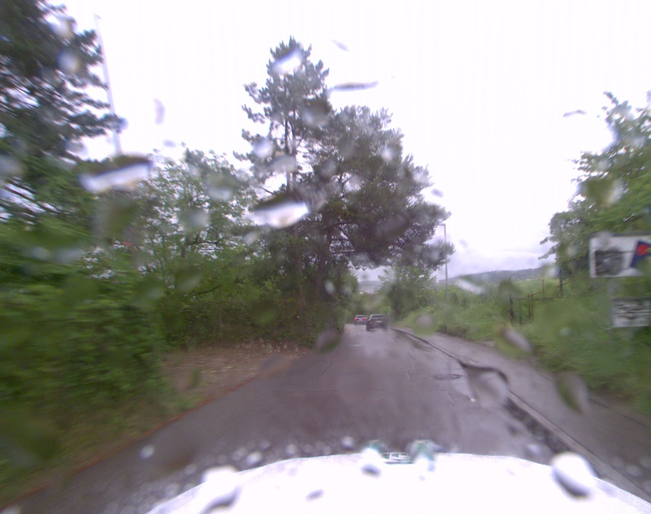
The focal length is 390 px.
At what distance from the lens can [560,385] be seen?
246 inches

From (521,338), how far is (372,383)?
15.0 ft

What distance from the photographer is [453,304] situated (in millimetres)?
28496

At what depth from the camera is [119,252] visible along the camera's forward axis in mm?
6567

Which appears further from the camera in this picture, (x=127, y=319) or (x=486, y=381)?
(x=486, y=381)

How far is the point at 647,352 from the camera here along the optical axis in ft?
17.1

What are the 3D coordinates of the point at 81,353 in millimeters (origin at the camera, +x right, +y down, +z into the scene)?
(-2790, 1152, 5040)

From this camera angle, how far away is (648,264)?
5136 mm

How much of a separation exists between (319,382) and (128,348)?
12.5ft

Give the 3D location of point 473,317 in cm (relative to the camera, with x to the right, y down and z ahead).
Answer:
(784, 307, 1916)

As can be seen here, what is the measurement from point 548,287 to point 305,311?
10743 millimetres

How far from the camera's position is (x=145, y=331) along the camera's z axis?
603 cm

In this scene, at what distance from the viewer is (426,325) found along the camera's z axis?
2742 centimetres

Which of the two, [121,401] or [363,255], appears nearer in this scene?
[121,401]

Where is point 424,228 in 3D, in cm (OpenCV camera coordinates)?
(457, -130, 1726)

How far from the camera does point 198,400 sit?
21.9ft

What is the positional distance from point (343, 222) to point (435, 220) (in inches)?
177

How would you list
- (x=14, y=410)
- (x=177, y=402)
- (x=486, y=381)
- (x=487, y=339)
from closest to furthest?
(x=14, y=410), (x=177, y=402), (x=486, y=381), (x=487, y=339)

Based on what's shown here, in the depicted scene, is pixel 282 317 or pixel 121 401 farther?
pixel 282 317

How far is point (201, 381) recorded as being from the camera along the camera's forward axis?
30.2 feet

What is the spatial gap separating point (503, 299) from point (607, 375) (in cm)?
1338

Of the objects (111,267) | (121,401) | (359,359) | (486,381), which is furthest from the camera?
(359,359)

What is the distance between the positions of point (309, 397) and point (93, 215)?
9.00 meters
